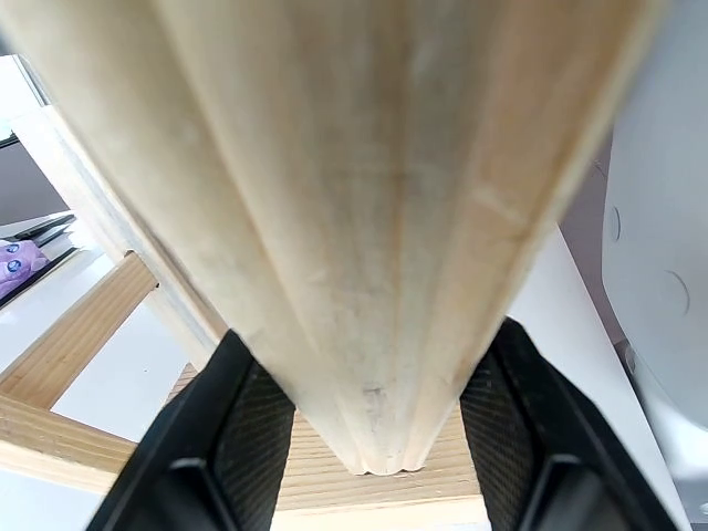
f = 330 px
Q: Find the distance between the spot at (58,370) and the camera. Answer in centimeters.
A: 16.6
Q: Could you figure out which of the spot at (518,332) and the spot at (108,24) is farther away?
A: spot at (518,332)
Q: Depth reading at the spot at (615,351)? Answer in centimeters.
A: 24.4
Q: Guess how far the spot at (465,54) is from the lens. Answer in centimeters.
A: 3.5
Q: From the camera, how far is the spot at (285,51)? Answer in centimeters.
A: 3.4
Q: Guess how far the spot at (158,269) is from the lens. Answer in centimeters.
A: 20.9
